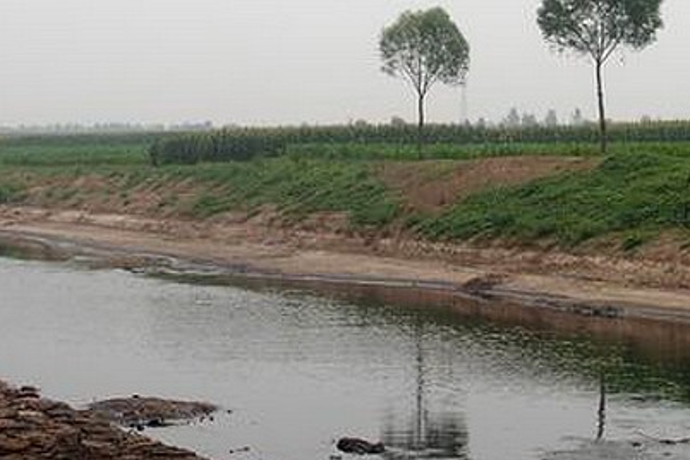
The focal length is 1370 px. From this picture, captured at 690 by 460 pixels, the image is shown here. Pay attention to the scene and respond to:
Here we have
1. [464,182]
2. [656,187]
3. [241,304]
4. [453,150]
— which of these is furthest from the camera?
[453,150]

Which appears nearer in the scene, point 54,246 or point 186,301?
point 186,301

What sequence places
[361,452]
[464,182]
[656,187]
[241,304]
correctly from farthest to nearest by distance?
[464,182] > [656,187] > [241,304] > [361,452]

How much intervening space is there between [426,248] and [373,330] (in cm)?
1739

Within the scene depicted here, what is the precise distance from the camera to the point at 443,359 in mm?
28420

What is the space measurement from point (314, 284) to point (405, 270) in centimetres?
348

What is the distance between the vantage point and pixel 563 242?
4464 centimetres

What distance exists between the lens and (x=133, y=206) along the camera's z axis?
76.0 meters

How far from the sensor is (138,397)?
22983 mm

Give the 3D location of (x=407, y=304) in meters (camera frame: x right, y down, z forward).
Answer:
(1.76, 2.09, 38.56)

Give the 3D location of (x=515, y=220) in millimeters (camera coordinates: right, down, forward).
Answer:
(6024, -336, 48261)

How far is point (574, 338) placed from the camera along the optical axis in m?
31.2

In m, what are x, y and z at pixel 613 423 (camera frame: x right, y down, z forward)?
(4.24, 3.04, 21.76)

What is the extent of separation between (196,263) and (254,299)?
13.8 m

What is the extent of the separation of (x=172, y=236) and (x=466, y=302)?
29090 millimetres

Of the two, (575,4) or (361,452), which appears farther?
(575,4)

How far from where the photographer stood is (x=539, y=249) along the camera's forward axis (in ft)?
148

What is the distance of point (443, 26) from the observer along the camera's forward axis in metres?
77.5

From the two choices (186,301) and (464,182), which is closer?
(186,301)

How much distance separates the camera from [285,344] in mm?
30564

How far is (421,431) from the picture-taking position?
21.1 meters

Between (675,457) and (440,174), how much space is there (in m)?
40.3

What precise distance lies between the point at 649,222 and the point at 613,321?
32.8 ft
